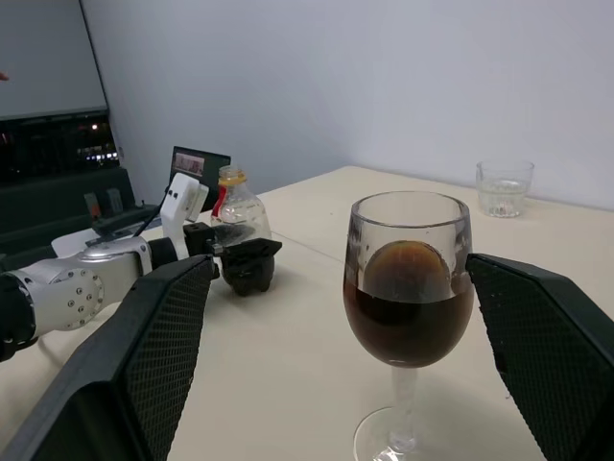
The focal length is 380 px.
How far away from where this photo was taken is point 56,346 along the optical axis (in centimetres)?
37.8

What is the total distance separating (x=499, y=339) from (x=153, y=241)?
356 millimetres

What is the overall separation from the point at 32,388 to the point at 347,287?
312mm

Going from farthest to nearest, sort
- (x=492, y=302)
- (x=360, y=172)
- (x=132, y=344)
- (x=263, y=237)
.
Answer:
(x=360, y=172) → (x=263, y=237) → (x=492, y=302) → (x=132, y=344)

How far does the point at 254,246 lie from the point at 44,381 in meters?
0.232

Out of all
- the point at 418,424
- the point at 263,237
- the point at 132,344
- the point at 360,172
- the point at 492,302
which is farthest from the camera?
the point at 360,172

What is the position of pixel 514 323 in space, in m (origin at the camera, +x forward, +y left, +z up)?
(0.080, -0.045, -0.020)

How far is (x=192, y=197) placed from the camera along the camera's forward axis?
38.4 cm

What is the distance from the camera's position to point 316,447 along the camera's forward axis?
261mm

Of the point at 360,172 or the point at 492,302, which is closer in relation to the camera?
the point at 492,302

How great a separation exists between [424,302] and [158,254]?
0.287 meters

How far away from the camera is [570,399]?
0.064 m

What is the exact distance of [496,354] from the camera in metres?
0.089

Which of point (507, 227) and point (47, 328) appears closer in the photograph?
point (47, 328)

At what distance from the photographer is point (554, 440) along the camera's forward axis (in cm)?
7.0

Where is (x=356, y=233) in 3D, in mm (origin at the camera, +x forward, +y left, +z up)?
(190, -26, -1)

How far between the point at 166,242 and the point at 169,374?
0.335 m

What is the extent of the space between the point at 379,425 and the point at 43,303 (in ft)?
0.891

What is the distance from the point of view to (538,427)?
0.074 metres

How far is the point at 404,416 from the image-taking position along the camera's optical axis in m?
0.260

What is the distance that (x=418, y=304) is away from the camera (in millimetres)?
174

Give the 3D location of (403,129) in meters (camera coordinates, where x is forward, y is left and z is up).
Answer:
(0.837, -0.221, 0.228)

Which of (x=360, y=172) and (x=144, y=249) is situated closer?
(x=144, y=249)
